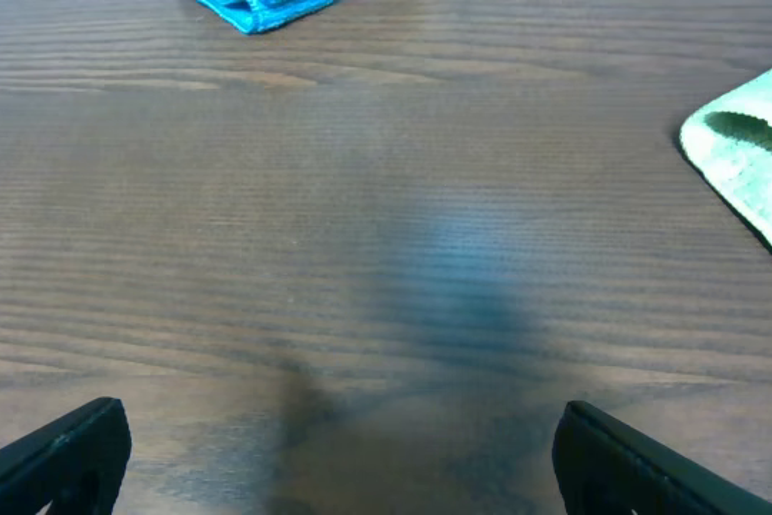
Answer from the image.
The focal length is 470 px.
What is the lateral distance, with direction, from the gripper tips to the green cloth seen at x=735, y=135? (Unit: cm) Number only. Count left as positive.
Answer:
-19.8
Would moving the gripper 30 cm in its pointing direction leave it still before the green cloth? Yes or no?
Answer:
no
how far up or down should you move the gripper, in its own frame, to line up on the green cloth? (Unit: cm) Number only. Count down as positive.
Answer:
-2.7
